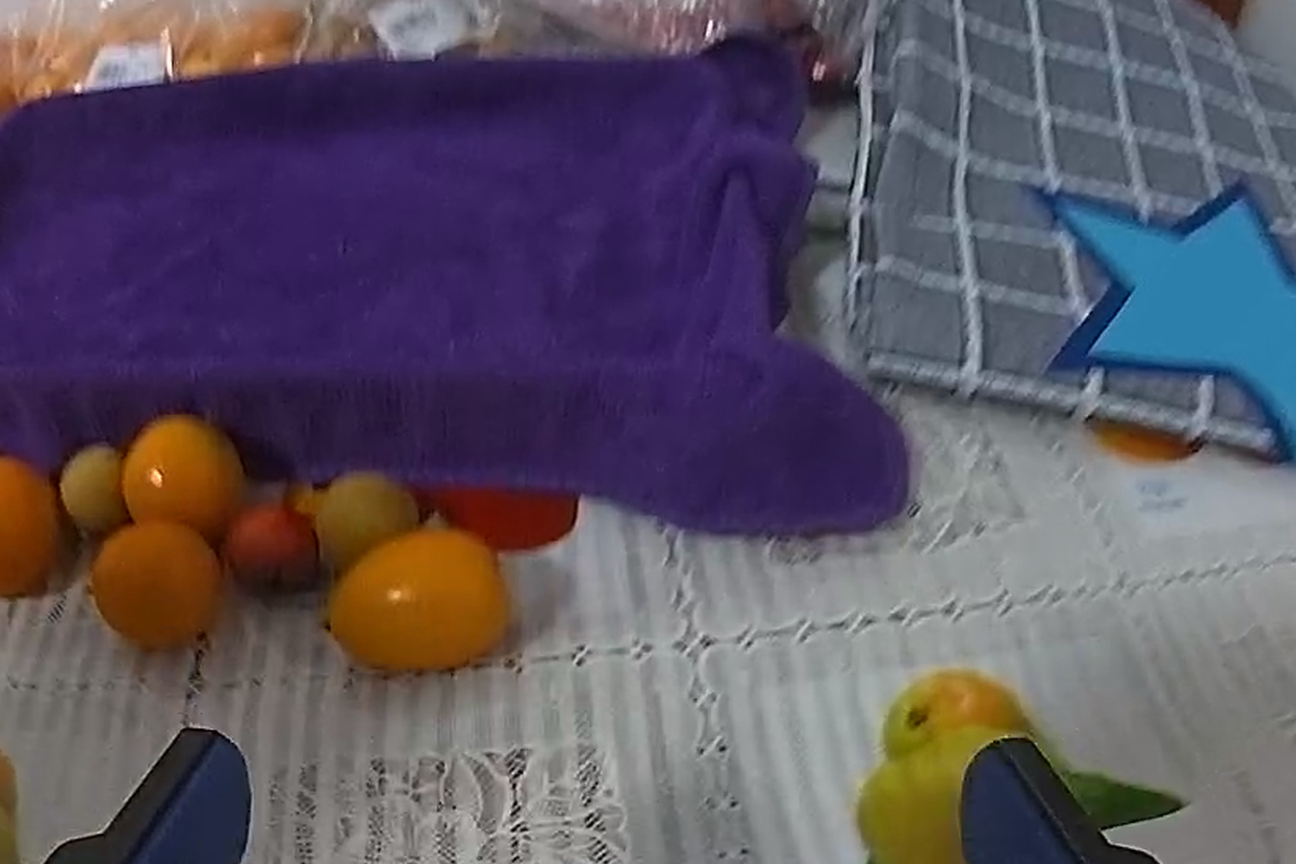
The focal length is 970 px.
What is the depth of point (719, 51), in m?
0.39
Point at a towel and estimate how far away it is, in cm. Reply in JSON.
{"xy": [331, 257], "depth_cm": 33.5}
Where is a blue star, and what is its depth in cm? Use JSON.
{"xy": [1230, 303], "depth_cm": 29.4}
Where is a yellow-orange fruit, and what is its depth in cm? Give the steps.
Position in the image: (417, 601)
Opposite edges: (333, 638), (504, 574)
Apparent span = √((504 − 333)² + (638 − 574)²) = 183 px
Actual span ≈ 4.2 cm
Depth = focal length × actual span / apparent span = 970 × 4.2 / 183 = 22.3 cm
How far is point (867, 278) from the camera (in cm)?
30.1
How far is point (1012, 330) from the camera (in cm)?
27.8
